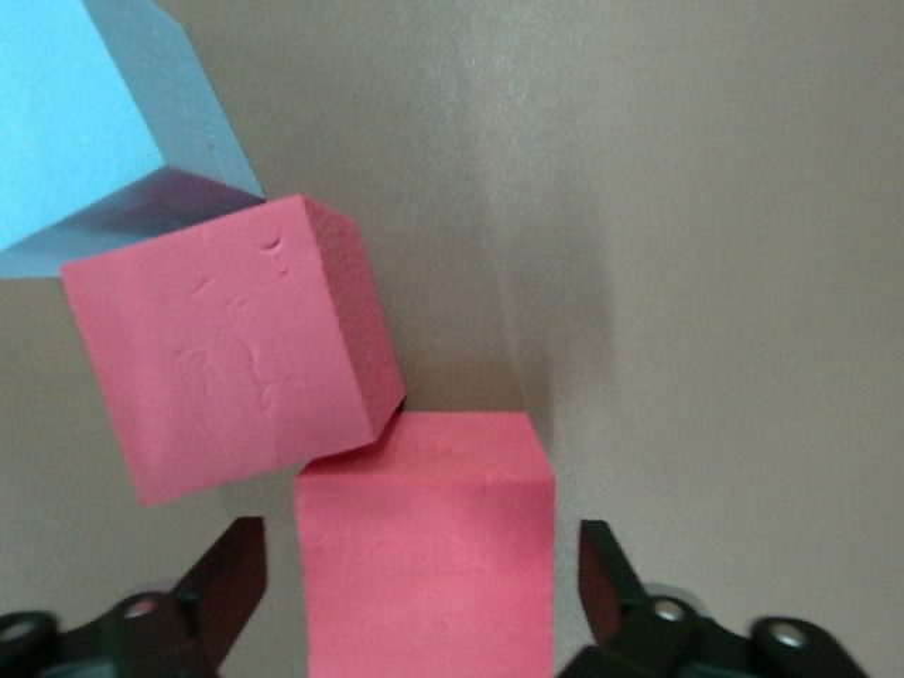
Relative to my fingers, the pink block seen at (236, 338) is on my left.
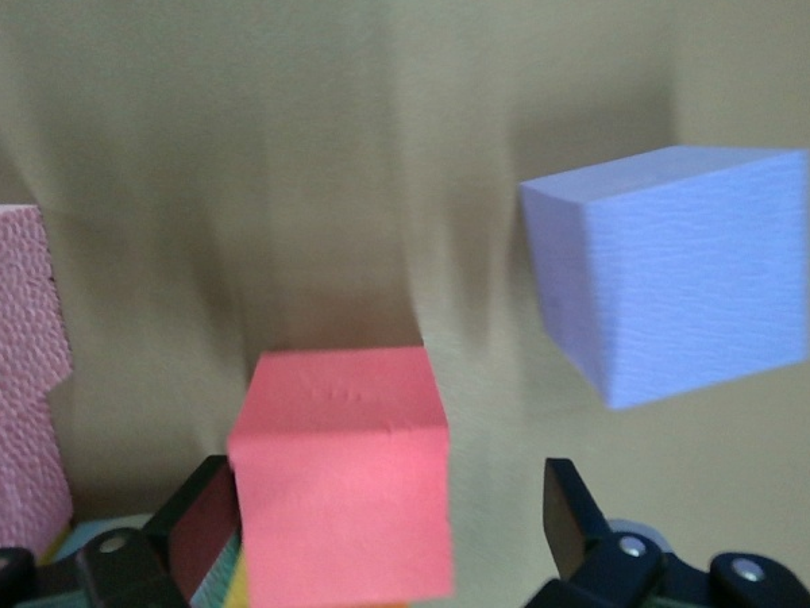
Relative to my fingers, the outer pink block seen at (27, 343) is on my left.
